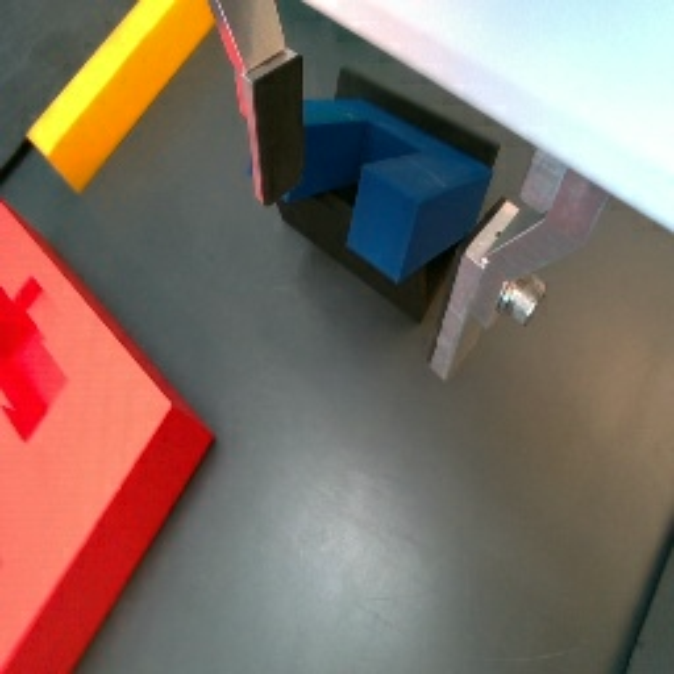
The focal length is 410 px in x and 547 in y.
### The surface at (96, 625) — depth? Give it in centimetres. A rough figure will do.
23 cm

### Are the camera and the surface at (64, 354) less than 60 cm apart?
yes

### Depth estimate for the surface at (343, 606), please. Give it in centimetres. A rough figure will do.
22 cm

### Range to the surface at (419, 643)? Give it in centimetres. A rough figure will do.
20 cm

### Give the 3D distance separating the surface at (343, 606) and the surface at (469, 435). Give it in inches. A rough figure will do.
4 in

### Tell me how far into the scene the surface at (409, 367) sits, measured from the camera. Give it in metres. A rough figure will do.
0.25 m

